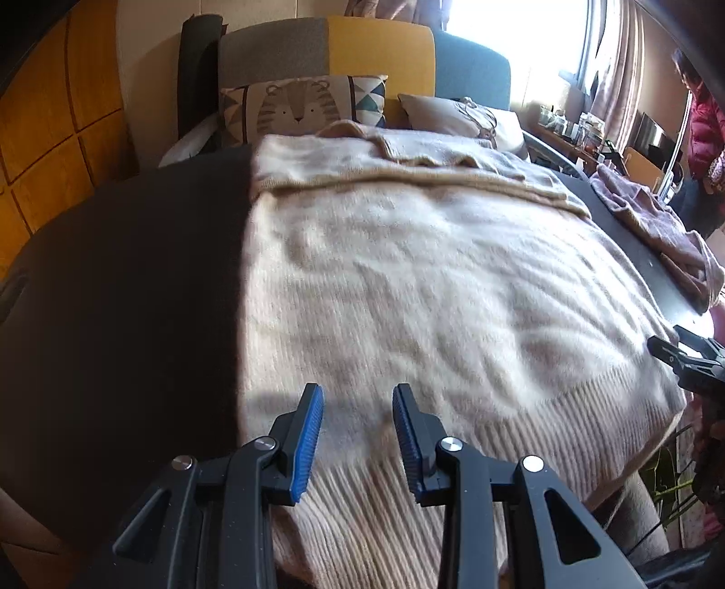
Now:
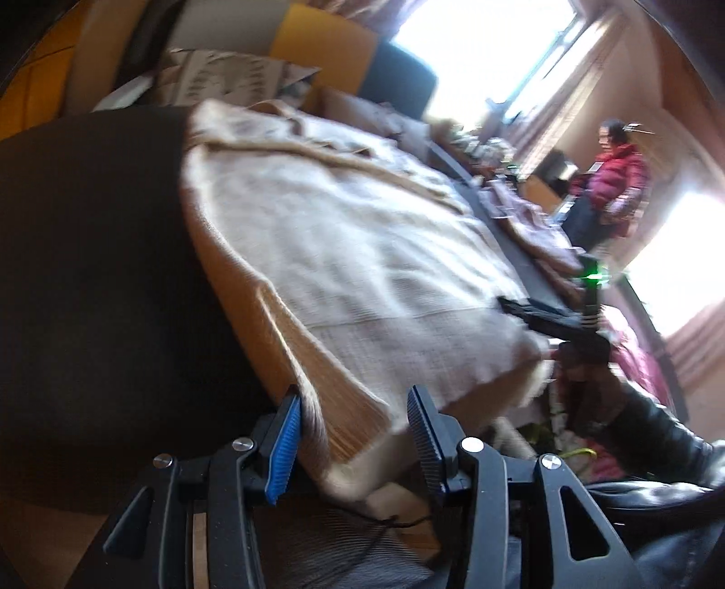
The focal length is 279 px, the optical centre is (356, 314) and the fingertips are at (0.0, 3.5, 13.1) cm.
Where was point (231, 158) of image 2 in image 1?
[306, 201]
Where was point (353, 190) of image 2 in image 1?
[460, 214]
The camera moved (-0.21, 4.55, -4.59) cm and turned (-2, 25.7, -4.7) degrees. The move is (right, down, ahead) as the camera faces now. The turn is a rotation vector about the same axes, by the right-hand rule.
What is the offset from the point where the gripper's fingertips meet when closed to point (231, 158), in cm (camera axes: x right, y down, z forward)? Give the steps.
Match in image 1: (306, 201)
Lens distortion: too large to triangulate
Depth by eye ≈ 23.3 cm
Right of the camera ≈ -12.8 cm
Down from the camera ≈ -16.1 cm
From the fingertips = (right, down, depth) - fingertips = (-12.8, -16.1, 23.3) - (0.0, 3.5, 13.1) = (-12.8, -19.6, 10.2) cm
If I closed now, would that point be between the fingertips? no
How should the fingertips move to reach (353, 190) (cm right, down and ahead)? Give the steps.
Match in image 1: (460, 214)
Lens distortion: too large to triangulate
Depth by eye ≈ 30.2 cm
Right of the camera ≈ -0.3 cm
Down from the camera ≈ -14.6 cm
From the fingertips = (right, down, depth) - fingertips = (-0.3, -14.6, 30.2) - (0.0, 3.5, 13.1) = (-0.3, -18.1, 17.1) cm
If I closed now, would that point be between the fingertips? no
